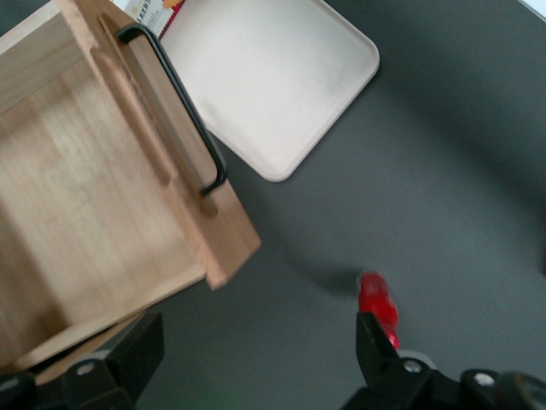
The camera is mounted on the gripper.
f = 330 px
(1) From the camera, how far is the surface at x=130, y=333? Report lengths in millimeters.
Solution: 120 millimeters
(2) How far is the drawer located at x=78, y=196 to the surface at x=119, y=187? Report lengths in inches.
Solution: 2.2 inches
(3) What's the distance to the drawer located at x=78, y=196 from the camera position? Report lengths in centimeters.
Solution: 37.1 centimeters
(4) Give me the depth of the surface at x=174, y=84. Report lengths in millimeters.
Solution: 278 millimeters
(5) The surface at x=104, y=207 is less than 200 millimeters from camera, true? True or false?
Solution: False
